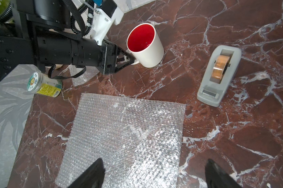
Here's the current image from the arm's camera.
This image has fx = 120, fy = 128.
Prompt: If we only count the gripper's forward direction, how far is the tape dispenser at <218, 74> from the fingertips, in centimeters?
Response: Approximately 16.8 centimeters.

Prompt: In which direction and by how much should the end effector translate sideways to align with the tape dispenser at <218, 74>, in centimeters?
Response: I'd say 13.1 centimeters right.

